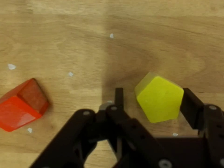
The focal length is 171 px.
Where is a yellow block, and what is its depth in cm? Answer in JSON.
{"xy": [160, 100], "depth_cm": 14.9}
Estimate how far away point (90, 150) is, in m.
0.12
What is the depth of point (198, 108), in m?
0.13
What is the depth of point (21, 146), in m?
0.20
